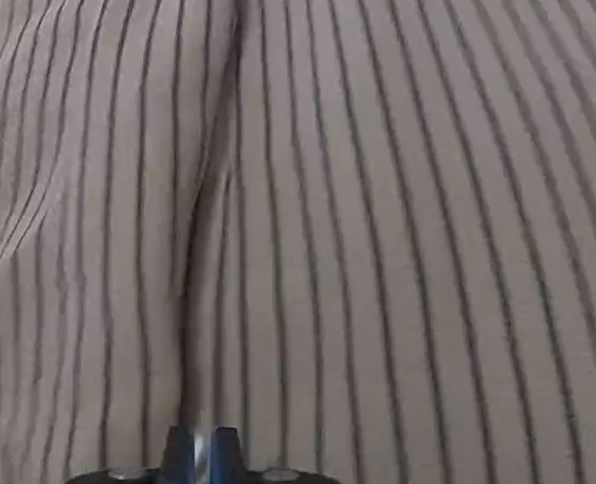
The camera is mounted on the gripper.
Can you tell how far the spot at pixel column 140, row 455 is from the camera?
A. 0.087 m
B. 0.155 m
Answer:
B
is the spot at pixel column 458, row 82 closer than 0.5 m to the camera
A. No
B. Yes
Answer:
B
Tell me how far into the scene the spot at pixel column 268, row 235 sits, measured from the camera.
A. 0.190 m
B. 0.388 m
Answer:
A
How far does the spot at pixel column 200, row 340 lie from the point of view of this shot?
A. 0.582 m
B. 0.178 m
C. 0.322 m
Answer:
B
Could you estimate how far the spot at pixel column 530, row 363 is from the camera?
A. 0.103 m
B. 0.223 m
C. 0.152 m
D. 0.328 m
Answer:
C
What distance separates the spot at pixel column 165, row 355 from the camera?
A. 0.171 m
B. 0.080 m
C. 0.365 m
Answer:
A
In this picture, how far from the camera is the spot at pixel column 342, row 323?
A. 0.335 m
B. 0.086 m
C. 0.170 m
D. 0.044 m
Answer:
C
